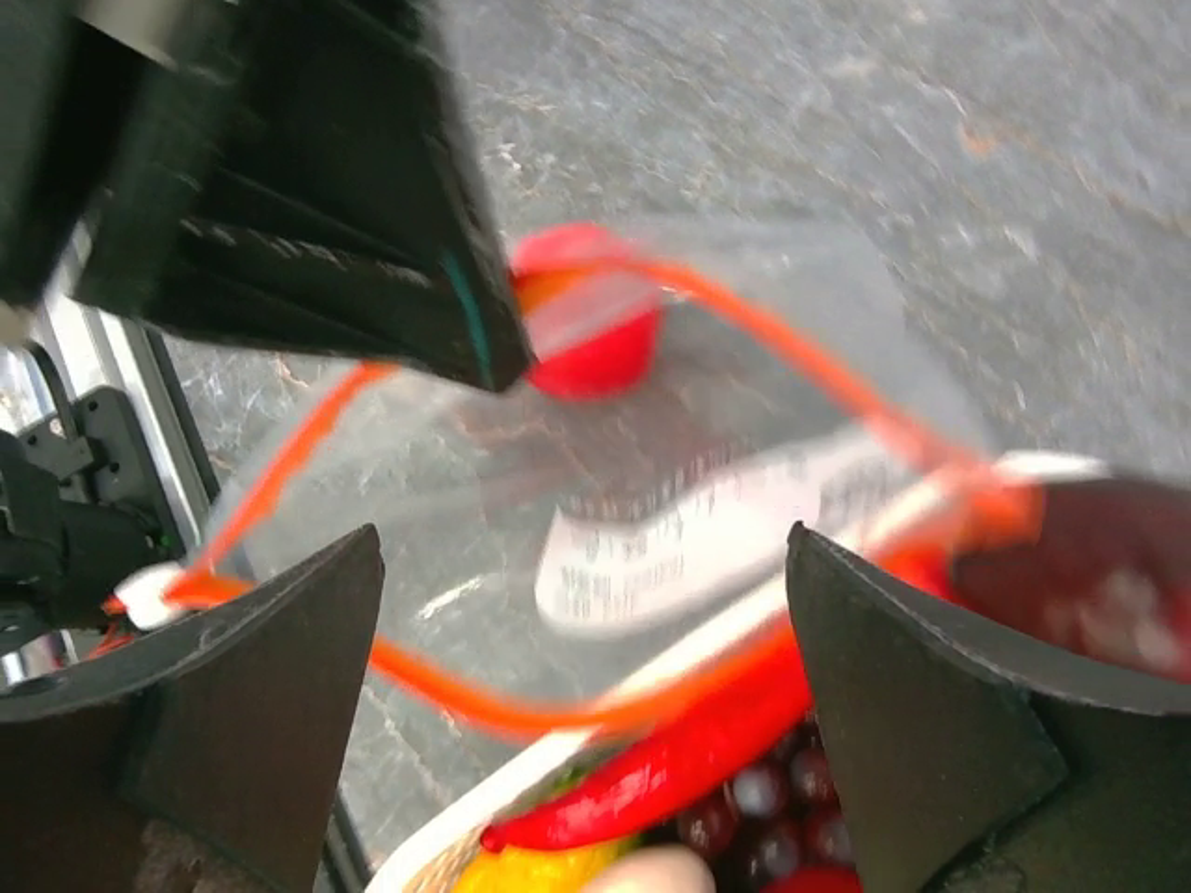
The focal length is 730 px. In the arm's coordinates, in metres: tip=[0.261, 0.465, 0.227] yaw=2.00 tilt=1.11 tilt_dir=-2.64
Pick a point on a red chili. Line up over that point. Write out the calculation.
Red chili: at (672, 767)
Where the gripper would land: (650, 594)
Error right in the picture ≈ 0.012 m
Error up in the picture ≈ -0.064 m
Picture right, in the arm's axes = (cos(yaw), sin(yaw)) = (cos(2.00), sin(2.00)) = (-0.416, 0.909)
Picture up, in the arm's axes = (-sin(yaw), cos(yaw)) = (-0.909, -0.416)
Move = error right * picture right + error up * picture up = 0.012 * (-0.416, 0.909) + (-0.064) * (-0.909, -0.416) = (0.053, 0.038) m
Target = tip + move = (0.261, 0.465) + (0.053, 0.038) = (0.314, 0.503) m
Length of the move = sqrt(0.053^2 + 0.038^2) = 0.065 m
Lined up already (within 0.02 m)? 0.065 >= 0.02, so no
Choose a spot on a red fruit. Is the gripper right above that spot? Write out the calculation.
Red fruit: at (709, 823)
Where the gripper would land: (650, 594)
Error right in the picture ≈ 0.024 m
Error up in the picture ≈ -0.085 m
Picture right, in the arm's axes = (cos(yaw), sin(yaw)) = (cos(2.00), sin(2.00)) = (-0.416, 0.909)
Picture up, in the arm's axes = (-sin(yaw), cos(yaw)) = (-0.909, -0.416)
Move = error right * picture right + error up * picture up = 0.024 * (-0.416, 0.909) + (-0.085) * (-0.909, -0.416) = (0.067, 0.057) m
Target = tip + move = (0.261, 0.465) + (0.067, 0.057) = (0.328, 0.522) m
Length of the move = sqrt(0.067^2 + 0.057^2) = 0.088 m
Lined up (within 0.02 m)? 0.088 >= 0.02, so no
